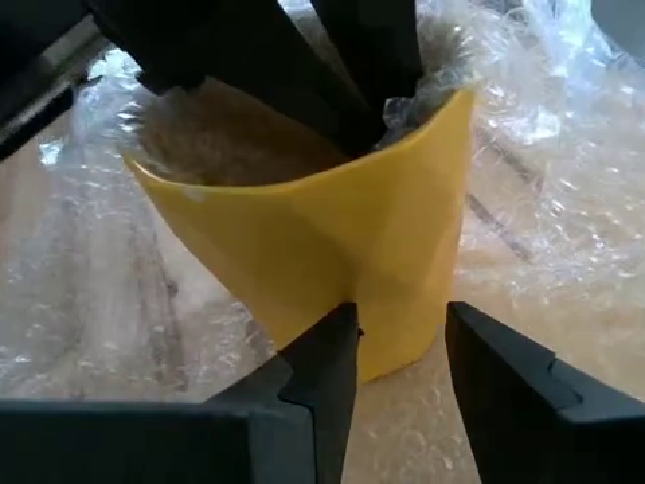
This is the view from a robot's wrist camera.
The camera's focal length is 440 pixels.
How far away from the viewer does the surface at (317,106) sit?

about 10.8 centimeters

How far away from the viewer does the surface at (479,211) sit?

about 19.9 centimeters

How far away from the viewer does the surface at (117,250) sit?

about 24.0 centimeters

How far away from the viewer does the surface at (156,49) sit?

about 9.3 centimeters

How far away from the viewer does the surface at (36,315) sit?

about 22.1 centimeters

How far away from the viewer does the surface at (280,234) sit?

about 9.4 centimeters

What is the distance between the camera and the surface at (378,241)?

about 10.0 centimeters

